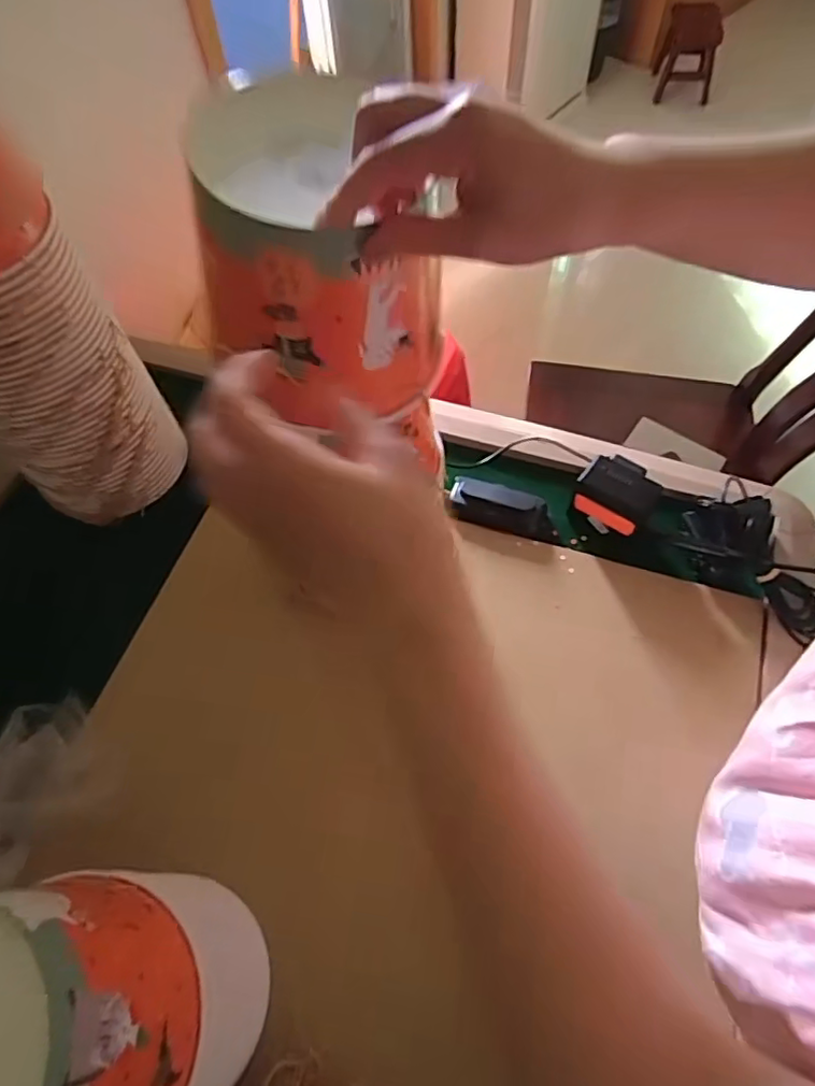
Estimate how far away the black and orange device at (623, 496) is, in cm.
65.0
